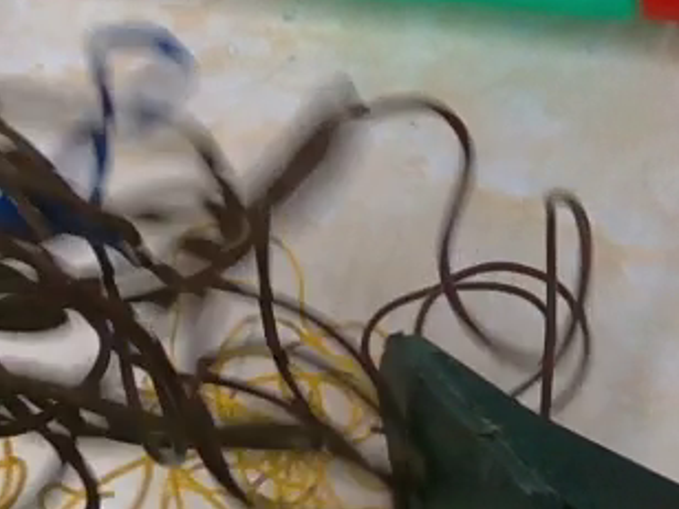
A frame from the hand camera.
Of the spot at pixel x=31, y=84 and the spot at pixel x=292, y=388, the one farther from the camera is the spot at pixel x=31, y=84.
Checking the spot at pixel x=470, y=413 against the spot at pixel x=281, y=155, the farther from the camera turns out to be the spot at pixel x=281, y=155.
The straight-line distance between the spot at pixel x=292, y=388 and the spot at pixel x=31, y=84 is 0.176 m.
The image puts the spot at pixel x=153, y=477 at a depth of 0.288 m.
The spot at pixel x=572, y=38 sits 0.294 m from the camera.
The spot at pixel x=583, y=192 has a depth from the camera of 0.277 m.
